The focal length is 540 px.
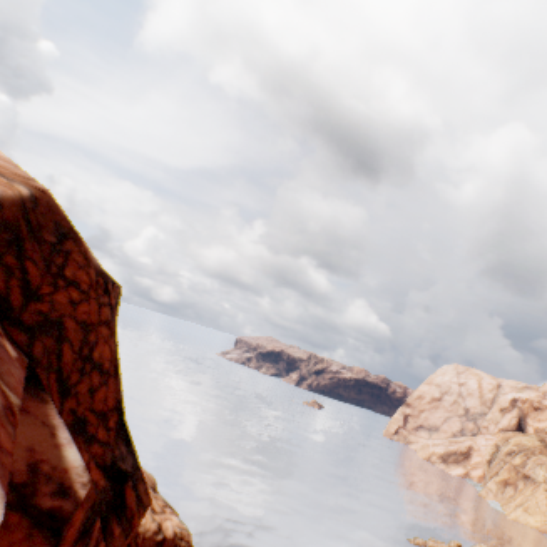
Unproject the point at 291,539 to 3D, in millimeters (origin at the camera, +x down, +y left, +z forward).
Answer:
(30428, -2333, 59156)

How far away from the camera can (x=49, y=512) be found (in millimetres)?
5051

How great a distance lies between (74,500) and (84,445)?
1896 mm

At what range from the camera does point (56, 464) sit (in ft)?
18.3

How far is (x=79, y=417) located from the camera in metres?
7.32

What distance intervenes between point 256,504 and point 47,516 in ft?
224

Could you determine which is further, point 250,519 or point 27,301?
point 250,519

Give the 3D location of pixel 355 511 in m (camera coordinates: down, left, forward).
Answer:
(35.18, -12.33, 75.86)

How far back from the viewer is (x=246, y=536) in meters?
56.9

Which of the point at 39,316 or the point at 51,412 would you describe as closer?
the point at 51,412

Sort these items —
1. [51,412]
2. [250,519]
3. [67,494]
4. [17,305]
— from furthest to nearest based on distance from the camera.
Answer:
[250,519] → [17,305] → [51,412] → [67,494]

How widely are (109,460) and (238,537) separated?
179 feet

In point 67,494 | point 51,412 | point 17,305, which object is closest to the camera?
point 67,494

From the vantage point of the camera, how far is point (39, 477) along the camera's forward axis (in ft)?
17.4

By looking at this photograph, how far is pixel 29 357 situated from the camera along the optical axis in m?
6.71

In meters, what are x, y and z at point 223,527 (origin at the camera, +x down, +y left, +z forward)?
(27.90, 5.19, 57.52)

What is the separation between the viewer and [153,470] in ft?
229

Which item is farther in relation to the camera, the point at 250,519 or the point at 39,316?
the point at 250,519

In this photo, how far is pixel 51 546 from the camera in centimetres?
477

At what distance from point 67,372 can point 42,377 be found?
0.58 m

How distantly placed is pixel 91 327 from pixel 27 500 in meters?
3.51

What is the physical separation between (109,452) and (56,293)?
236 centimetres

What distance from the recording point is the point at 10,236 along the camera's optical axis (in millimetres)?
7426
